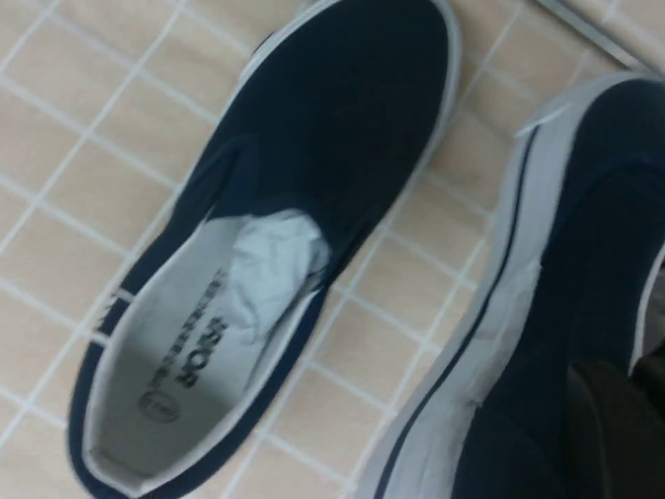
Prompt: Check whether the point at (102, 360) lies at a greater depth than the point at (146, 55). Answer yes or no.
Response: no

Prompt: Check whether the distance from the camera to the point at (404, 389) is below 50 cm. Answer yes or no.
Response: yes

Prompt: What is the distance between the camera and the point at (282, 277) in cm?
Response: 26.4

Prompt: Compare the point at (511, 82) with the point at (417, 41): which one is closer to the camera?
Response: point at (417, 41)

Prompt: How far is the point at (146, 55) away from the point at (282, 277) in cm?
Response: 14.9

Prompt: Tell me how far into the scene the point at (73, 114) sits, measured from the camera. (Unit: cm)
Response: 31.6

